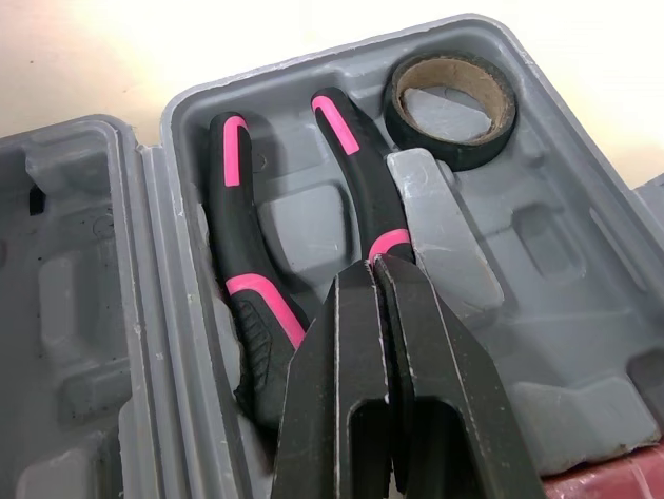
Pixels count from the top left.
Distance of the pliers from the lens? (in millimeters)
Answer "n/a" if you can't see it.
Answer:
96 mm
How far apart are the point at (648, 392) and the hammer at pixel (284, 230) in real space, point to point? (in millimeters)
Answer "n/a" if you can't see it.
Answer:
n/a
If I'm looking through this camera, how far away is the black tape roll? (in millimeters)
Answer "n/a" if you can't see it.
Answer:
130 mm
